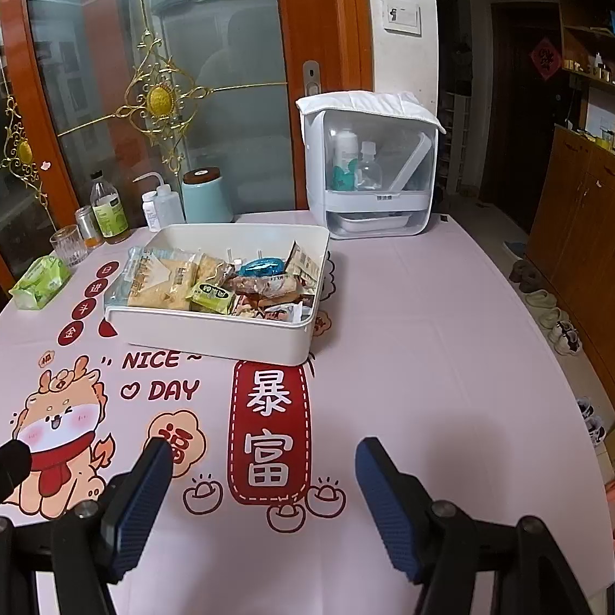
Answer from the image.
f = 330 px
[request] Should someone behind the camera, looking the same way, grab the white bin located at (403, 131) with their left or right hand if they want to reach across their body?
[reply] Left
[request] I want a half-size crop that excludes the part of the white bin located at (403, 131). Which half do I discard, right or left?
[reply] Right
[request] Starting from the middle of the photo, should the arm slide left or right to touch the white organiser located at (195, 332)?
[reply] Left
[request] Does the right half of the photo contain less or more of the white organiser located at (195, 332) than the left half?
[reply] Less
